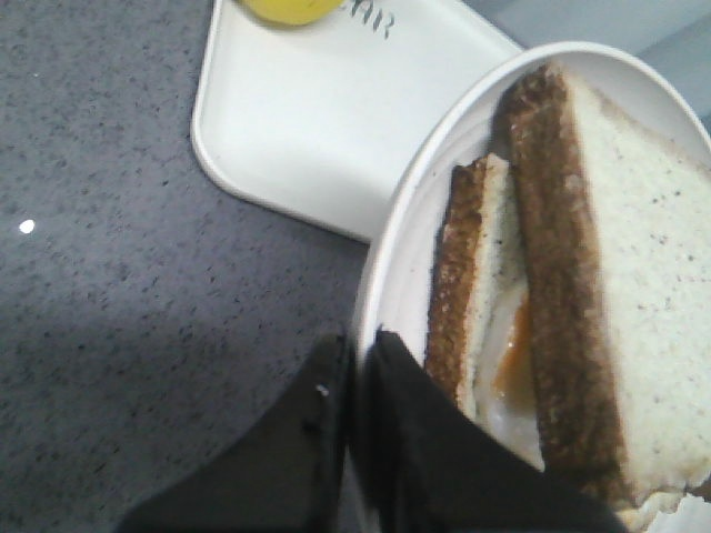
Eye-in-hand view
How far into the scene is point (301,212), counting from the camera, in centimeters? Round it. Its depth is about 30 cm.
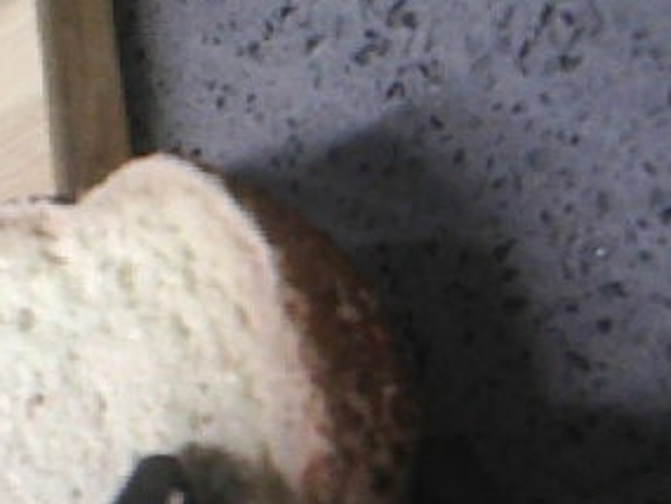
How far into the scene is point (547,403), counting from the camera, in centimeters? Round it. Its depth is about 13 cm.
